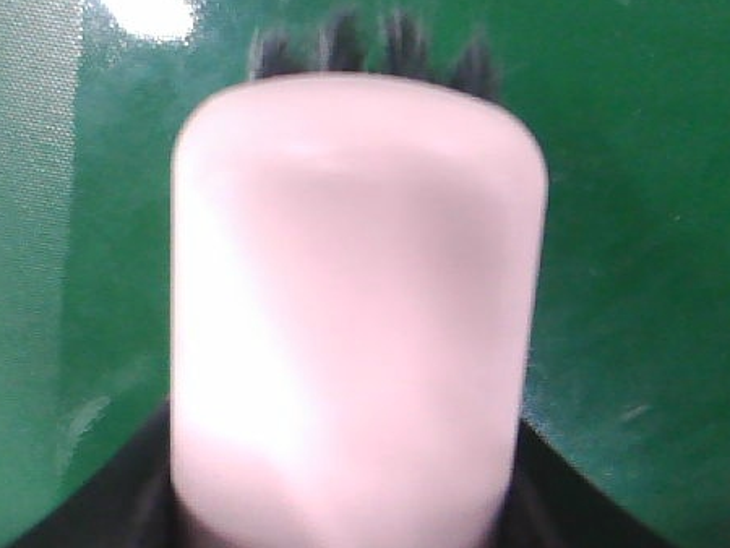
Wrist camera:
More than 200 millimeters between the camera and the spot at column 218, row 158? nope
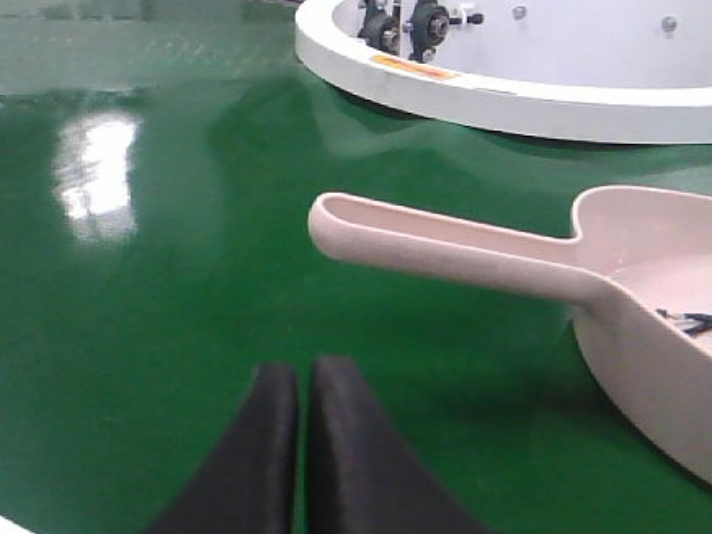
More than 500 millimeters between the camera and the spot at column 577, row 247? nope
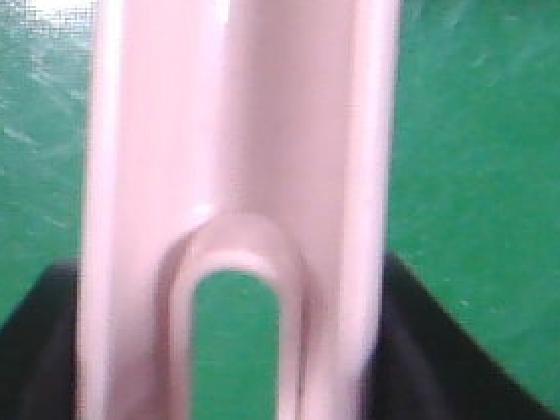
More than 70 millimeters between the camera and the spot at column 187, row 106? yep
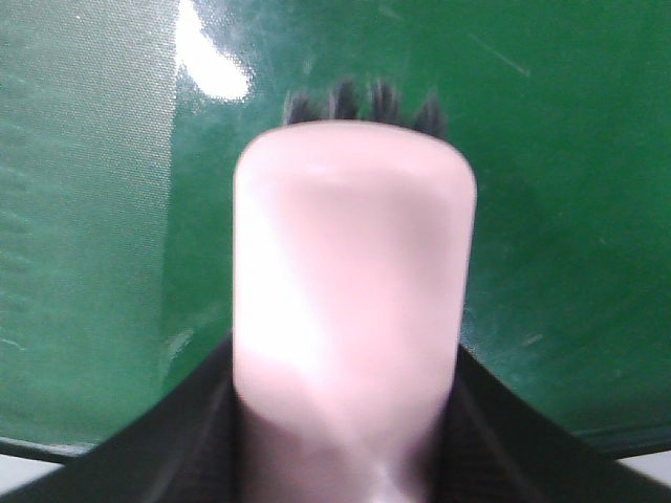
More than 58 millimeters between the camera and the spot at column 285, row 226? yep
